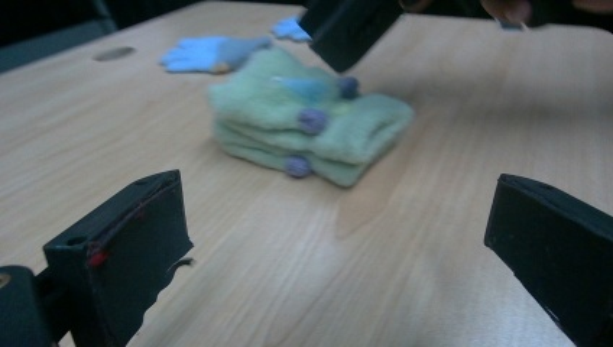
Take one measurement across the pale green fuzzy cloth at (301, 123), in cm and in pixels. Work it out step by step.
Physical size ~ 6.8 cm
Endpoints: (282, 169), (324, 71)
Apparent size = sqrt((324 - 282)**2 + (169 - 71)**2) = 107 px
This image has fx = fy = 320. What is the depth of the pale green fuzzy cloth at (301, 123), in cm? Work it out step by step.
Depth = focal length * physical size / apparent size = 320 * 6.8 / 107 = 20.3 cm
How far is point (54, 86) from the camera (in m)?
0.340
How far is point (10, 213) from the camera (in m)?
0.190
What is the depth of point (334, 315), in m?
0.128
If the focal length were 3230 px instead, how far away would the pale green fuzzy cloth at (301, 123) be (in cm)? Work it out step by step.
Depth = focal length * physical size / apparent size = 3230 * 6.8 / 107 = 205.3 cm
